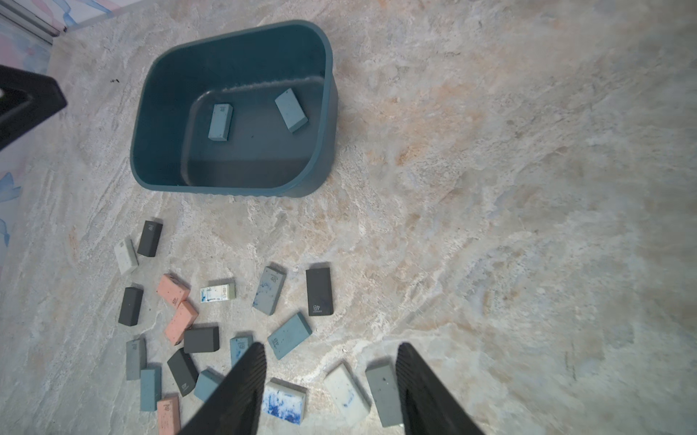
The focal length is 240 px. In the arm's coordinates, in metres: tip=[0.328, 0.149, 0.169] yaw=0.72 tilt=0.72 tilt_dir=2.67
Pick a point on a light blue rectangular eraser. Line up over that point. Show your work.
Light blue rectangular eraser: at (221, 116)
Spot straight below the gripper: (383, 305)
Offset right in the image: about -0.197 m
Offset up in the image: about 0.213 m
Image right, in the arm's axes = (cos(yaw), sin(yaw)) = (cos(0.72), sin(0.72)) = (0.752, 0.659)
Image up, in the arm's axes = (-sin(yaw), cos(yaw)) = (-0.659, 0.752)
Move = offset right * image right + offset up * image up = -0.197 * (0.752, 0.659) + 0.213 * (-0.659, 0.752) = (-0.289, 0.030) m
Target = tip + move = (0.328, 0.149) + (-0.289, 0.030) = (0.039, 0.179) m
Length of the move = sqrt((-0.289)^2 + 0.030^2) = 0.291 m
Lined up before the move (within 0.02 m)? 0.291 >= 0.02, so no
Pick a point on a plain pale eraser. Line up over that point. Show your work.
Plain pale eraser: at (345, 393)
Spot straight below the gripper: (383, 305)
Offset right in the image: about -0.038 m
Offset up in the image: about -0.076 m
Image right, in the arm's axes = (cos(yaw), sin(yaw)) = (cos(0.72), sin(0.72)) = (0.752, 0.659)
Image up, in the arm's axes = (-sin(yaw), cos(yaw)) = (-0.659, 0.752)
Move = offset right * image right + offset up * image up = -0.038 * (0.752, 0.659) + (-0.076) * (-0.659, 0.752) = (0.022, -0.082) m
Target = tip + move = (0.328, 0.149) + (0.022, -0.082) = (0.350, 0.067) m
Length of the move = sqrt(0.022^2 + (-0.082)^2) = 0.085 m
Lined up before the move (within 0.02 m)? 0.085 >= 0.02, so no
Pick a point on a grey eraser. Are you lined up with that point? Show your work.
Grey eraser: at (136, 354)
Spot straight below the gripper: (383, 305)
Offset right in the image: about -0.313 m
Offset up in the image: about -0.070 m
Image right, in the arm's axes = (cos(yaw), sin(yaw)) = (cos(0.72), sin(0.72)) = (0.752, 0.659)
Image up, in the arm's axes = (-sin(yaw), cos(yaw)) = (-0.659, 0.752)
Move = offset right * image right + offset up * image up = -0.313 * (0.752, 0.659) + (-0.070) * (-0.659, 0.752) = (-0.189, -0.259) m
Target = tip + move = (0.328, 0.149) + (-0.189, -0.259) = (0.139, -0.110) m
Length of the move = sqrt((-0.189)^2 + (-0.259)^2) = 0.321 m
Lined up (within 0.02 m)? 0.321 >= 0.02, so no
